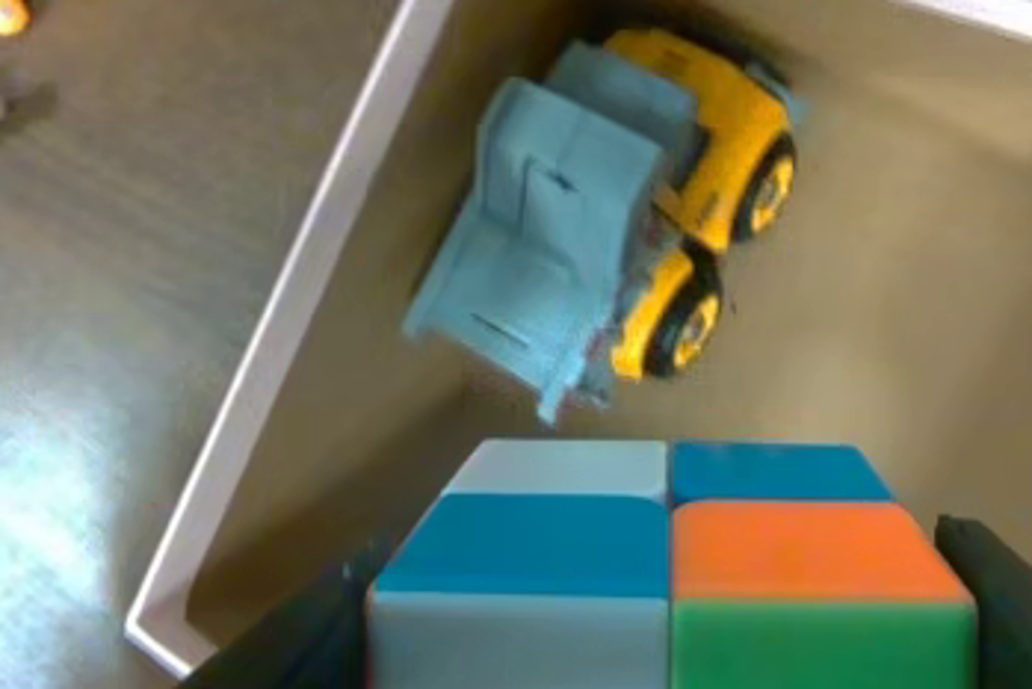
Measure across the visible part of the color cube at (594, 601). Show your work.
True span ≈ 4.7 cm
Opposite edges: (371, 601), (971, 601)
Span in the image = 971 − 371 = 600 px
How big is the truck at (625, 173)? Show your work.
True span ≈ 9.6 cm
Opposite edges: (514, 374), (697, 46)
Span in the image = √((697 − 514)² + (374 − 46)²) = 376 px
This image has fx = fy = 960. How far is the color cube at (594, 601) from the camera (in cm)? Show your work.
Distance = focal length × true span / span in the image = 960 × 4.7 / 600 = 7.5 cm
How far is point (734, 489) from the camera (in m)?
0.097
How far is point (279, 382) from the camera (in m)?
0.212
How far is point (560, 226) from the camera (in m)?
0.226
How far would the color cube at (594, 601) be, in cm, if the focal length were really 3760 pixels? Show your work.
Distance = focal length × true span / span in the image = 3760 × 4.7 / 600 = 29.5 cm
